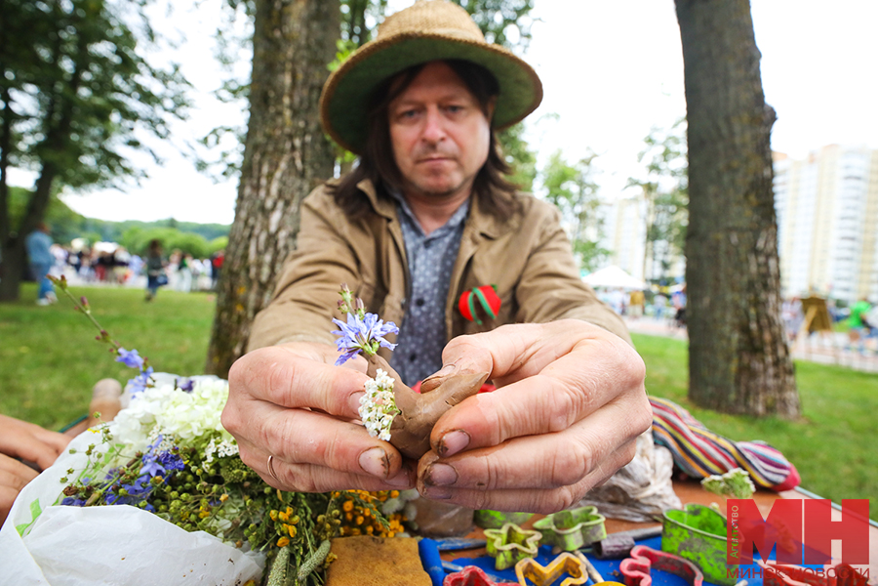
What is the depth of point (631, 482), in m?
0.537
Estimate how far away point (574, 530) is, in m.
0.475
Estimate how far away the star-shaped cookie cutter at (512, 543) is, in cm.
45.6
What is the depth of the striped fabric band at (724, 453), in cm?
60.7
